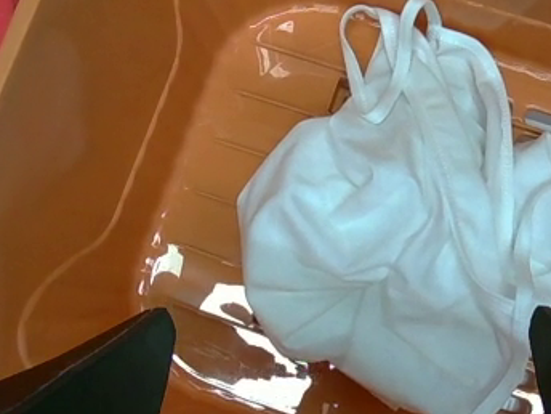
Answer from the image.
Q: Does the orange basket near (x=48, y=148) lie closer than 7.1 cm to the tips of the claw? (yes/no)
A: no
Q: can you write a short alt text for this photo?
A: a crumpled piece of fabric with thin straps lies in a shiny plastic bin, with dark gripper fingers at the edges.
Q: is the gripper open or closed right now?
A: open
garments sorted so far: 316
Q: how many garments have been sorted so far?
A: 316 garments have been sorted so far.
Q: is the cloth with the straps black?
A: no, it's white
